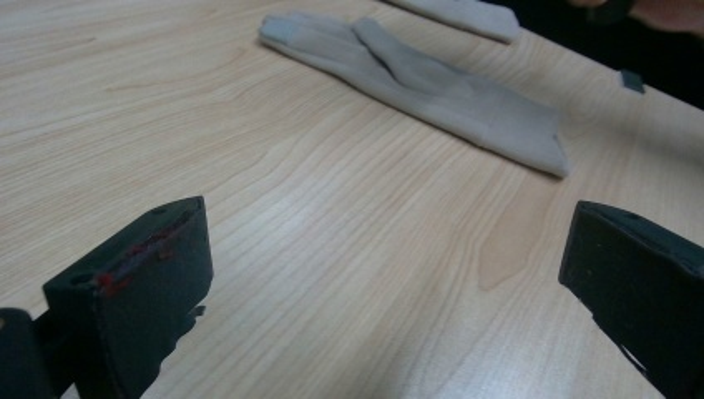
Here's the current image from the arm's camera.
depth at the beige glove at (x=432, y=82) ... 0.264 m.
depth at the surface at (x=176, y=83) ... 0.223 m.
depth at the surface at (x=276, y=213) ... 0.172 m.
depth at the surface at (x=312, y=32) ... 0.270 m.
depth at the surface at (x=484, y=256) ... 0.179 m.
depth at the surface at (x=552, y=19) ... 0.426 m.
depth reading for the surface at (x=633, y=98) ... 0.345 m.
